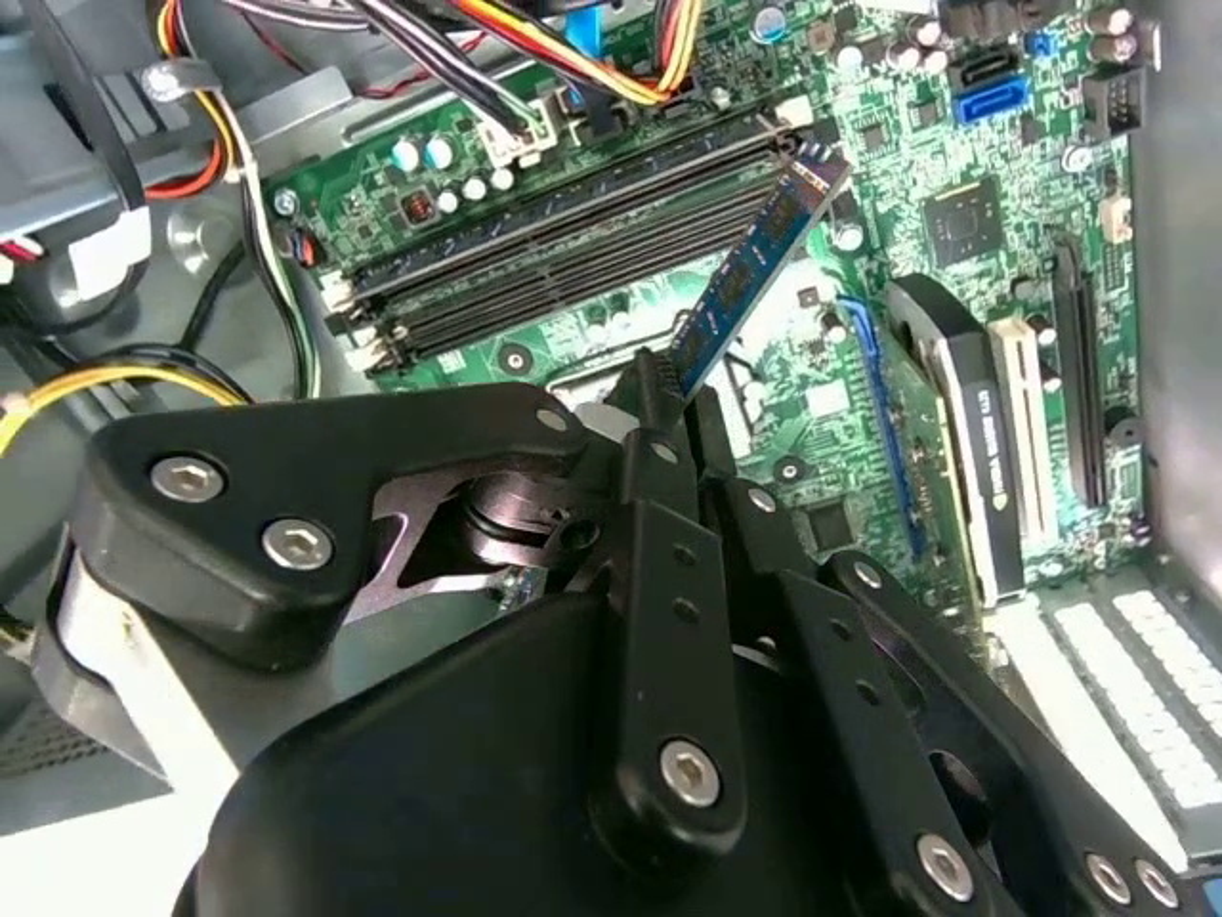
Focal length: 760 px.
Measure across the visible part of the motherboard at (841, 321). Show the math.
Actual span ≈ 25.5 cm
Edge pixels: (331, 321), (1135, 321)
Span in pixels = 1135 - 331 = 804 px
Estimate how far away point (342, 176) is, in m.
0.227
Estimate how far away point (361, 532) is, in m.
0.080
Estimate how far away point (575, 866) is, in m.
0.060
